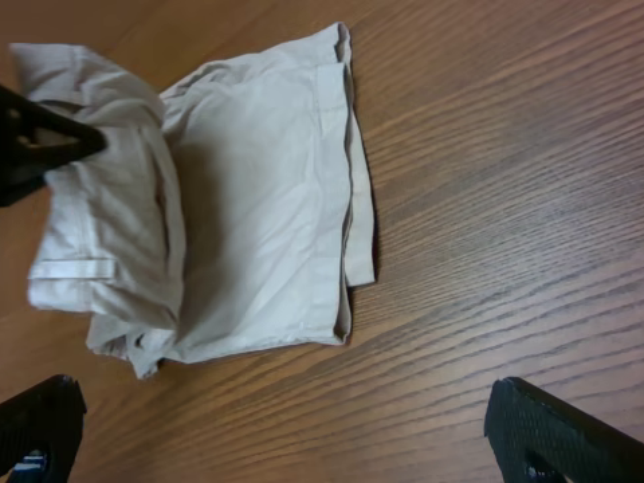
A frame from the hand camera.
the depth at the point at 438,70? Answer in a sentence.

The range from the camera to the point at 438,70 is 14.4 inches.

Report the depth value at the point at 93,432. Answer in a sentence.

The point at 93,432 has a depth from the camera of 18.5 inches.

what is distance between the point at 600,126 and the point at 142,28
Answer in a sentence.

The real-world distance between the point at 600,126 and the point at 142,28 is approximately 23.7 inches.

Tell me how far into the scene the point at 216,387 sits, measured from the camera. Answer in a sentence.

From the viewpoint of this photo, the point at 216,387 is 15.8 inches away.

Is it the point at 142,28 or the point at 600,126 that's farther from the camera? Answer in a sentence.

In this photo, of the point at 142,28 and the point at 600,126, the more distant one is the point at 142,28.

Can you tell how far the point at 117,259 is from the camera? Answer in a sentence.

The estimated depth of the point at 117,259 from the camera is 10.7 inches.

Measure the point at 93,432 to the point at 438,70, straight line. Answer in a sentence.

The distance from the point at 93,432 to the point at 438,70 is 20.3 inches.

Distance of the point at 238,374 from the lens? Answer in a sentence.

Seen from the camera, the point at 238,374 lies at a depth of 15.4 inches.

